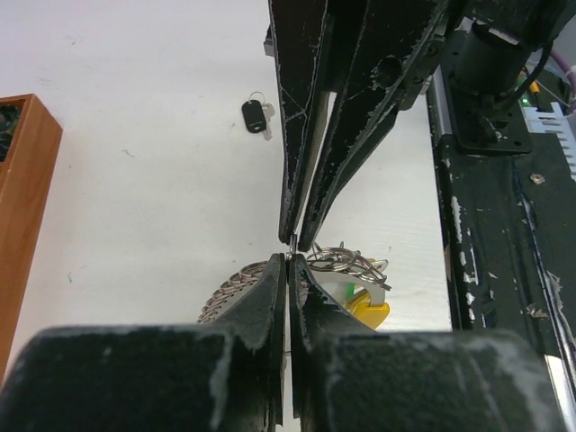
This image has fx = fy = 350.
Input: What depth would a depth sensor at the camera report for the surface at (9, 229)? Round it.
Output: 28 centimetres
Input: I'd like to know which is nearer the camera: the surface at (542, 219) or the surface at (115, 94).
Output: The surface at (542, 219)
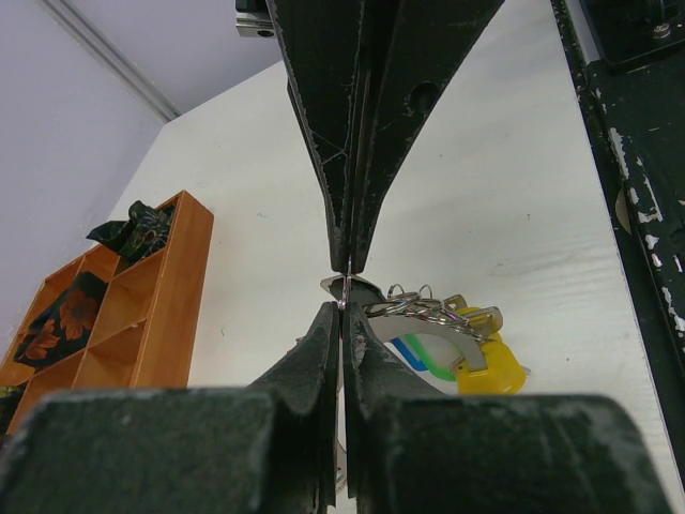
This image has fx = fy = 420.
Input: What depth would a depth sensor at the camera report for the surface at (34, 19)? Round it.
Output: 68 centimetres
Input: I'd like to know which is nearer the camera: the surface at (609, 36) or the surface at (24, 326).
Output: The surface at (609, 36)
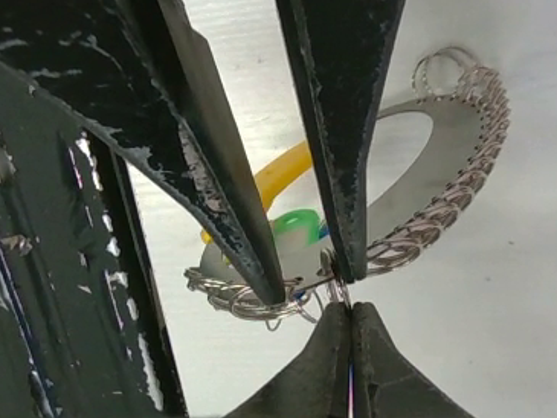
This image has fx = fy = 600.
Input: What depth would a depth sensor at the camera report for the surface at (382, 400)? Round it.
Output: 8 centimetres
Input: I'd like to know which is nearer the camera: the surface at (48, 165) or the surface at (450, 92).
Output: The surface at (450, 92)
